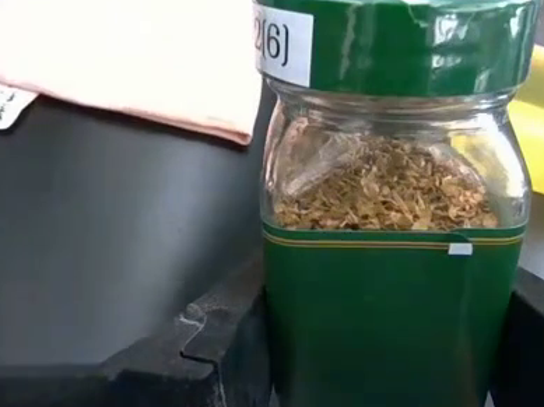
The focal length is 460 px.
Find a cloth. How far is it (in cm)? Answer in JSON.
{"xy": [112, 37], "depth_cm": 37.2}
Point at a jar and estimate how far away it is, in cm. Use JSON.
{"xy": [395, 55], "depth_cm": 6.1}
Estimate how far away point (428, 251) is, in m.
0.072
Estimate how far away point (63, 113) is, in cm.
32.2
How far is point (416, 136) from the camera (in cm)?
7.0
